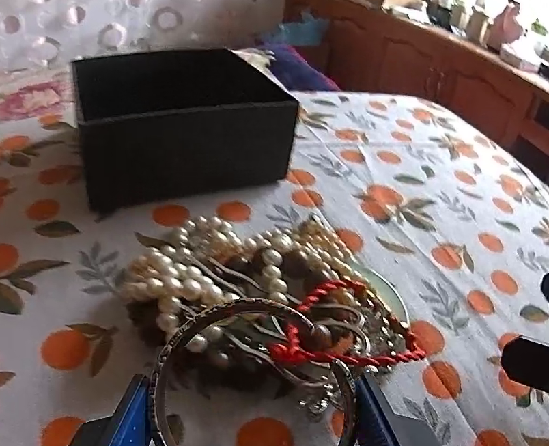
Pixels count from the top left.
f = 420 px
### Nearer to camera: point x=19, y=179, or point x=247, y=11?
point x=19, y=179

### From the viewpoint of this shot, is point x=524, y=164 under 20 inches away?
no

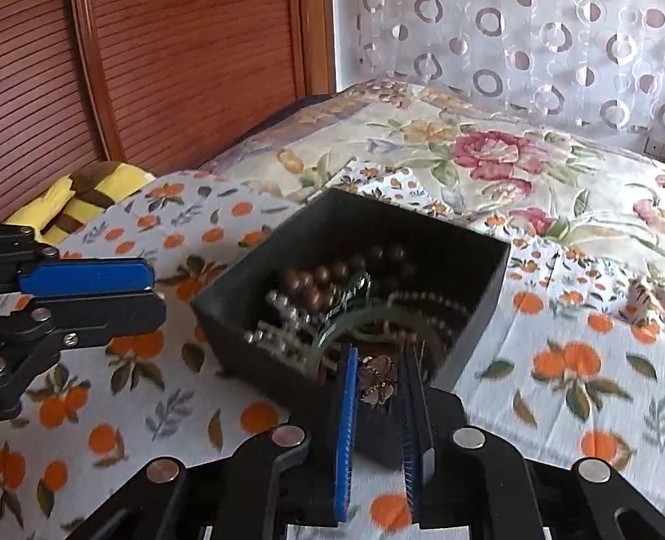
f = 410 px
### Nearer to camera: point x=154, y=379, or point x=368, y=68?
point x=154, y=379

### From the viewpoint of this shot, is point x=627, y=239 under 20 inches away?
no

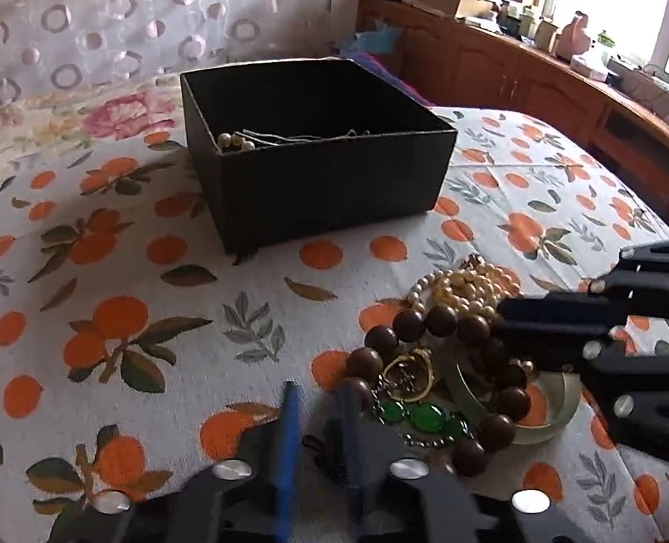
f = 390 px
### Nearer to camera: point x=264, y=48, or point x=292, y=306?
point x=292, y=306

### From the viewpoint of this shot, is point x=265, y=50 under 30 inches away?
no

